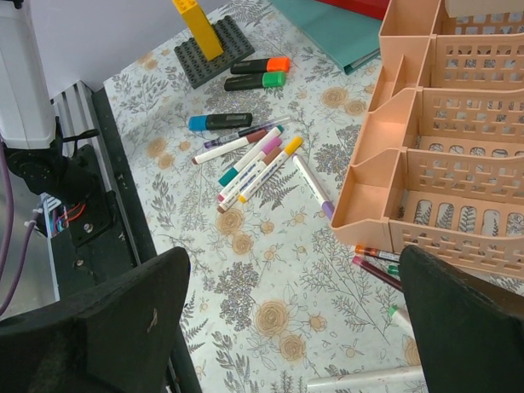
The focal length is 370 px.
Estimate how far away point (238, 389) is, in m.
0.402
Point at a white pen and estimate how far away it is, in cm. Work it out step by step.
Pixel: (293, 145)
Edge pixels: (240, 200), (301, 138)
Span in pixels = sqrt((301 - 240)^2 + (200 - 138)^2) = 87 px
Actual span: about 12.2 cm
Depth = focal length * actual span / span in pixels = 370 * 12.2 / 87 = 51.9 cm
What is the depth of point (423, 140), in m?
0.462
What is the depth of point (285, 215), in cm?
48.2
